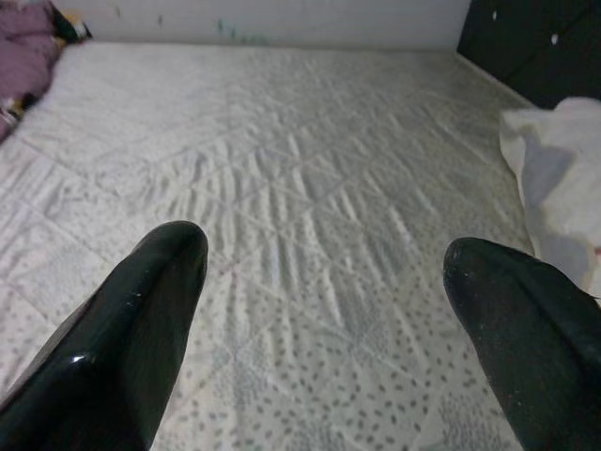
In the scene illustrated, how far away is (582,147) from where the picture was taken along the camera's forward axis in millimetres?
585

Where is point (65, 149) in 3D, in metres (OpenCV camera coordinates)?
(-0.440, -0.143, 0.699)

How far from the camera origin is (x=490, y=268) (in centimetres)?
8.0

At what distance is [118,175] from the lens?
0.650m

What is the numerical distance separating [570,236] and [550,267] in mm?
500

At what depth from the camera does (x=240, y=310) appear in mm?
460

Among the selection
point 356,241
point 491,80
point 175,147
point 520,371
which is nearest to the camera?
point 520,371

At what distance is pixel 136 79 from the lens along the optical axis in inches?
37.73

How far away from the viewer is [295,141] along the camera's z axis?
2.564 feet

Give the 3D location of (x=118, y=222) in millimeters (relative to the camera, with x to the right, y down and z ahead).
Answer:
(-274, -7, 563)

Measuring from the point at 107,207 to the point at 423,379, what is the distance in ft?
1.664

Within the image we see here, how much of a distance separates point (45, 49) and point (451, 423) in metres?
1.200

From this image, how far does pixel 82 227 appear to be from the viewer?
21.62 inches

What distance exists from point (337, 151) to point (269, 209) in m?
0.235

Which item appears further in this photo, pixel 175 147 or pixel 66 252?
pixel 175 147

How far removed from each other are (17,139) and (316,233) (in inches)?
23.85

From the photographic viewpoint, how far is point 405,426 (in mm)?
373

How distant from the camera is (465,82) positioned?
1.139 m

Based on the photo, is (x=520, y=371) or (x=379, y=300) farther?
(x=379, y=300)

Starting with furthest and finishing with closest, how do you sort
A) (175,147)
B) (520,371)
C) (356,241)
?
(175,147) > (356,241) > (520,371)

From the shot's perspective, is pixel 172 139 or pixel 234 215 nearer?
pixel 234 215

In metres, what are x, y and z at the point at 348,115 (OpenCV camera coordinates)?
(0.108, -0.265, 0.901)

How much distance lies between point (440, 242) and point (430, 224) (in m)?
0.044
